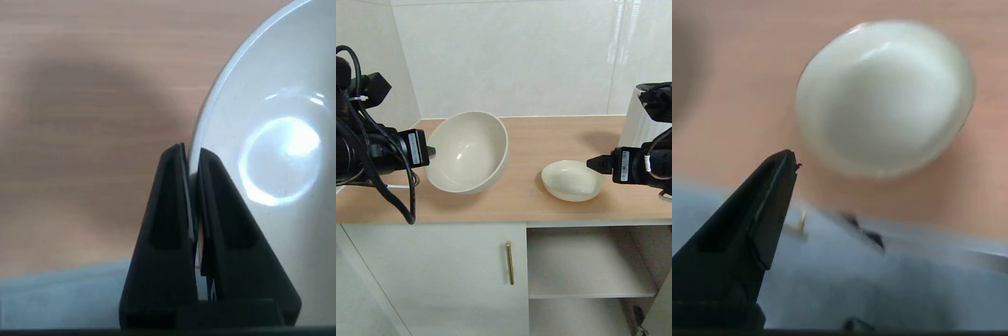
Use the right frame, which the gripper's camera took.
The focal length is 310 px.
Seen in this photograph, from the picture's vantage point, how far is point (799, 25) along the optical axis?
341mm

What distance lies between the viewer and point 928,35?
10.20 inches

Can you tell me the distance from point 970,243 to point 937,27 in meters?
0.208

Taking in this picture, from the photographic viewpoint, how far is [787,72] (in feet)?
1.049

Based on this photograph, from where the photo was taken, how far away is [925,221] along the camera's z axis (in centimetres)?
22.7

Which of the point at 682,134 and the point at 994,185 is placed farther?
the point at 682,134

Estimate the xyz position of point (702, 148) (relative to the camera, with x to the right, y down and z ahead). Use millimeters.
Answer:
(-133, -19, 325)

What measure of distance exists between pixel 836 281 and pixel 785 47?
2.701 feet

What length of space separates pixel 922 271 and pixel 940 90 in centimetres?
76.8

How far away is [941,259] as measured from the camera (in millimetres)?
878

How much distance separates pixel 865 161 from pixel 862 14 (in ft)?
0.593

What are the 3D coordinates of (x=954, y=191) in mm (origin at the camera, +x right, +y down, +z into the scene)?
(89, 19, 226)

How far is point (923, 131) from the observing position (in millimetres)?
253

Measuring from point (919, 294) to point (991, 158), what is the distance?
0.783 meters

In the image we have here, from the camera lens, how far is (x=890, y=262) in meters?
0.944

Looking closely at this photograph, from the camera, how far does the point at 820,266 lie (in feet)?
3.352

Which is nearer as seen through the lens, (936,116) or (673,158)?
(936,116)

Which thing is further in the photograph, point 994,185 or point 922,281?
point 922,281

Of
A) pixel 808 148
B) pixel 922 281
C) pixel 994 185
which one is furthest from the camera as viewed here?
pixel 922 281

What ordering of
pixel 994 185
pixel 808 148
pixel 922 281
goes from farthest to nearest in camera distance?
pixel 922 281, pixel 808 148, pixel 994 185

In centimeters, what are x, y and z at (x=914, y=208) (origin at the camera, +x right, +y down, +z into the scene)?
(5.9, 3.2, 23.3)

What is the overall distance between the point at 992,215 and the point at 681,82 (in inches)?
14.23

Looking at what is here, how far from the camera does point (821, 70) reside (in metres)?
0.284
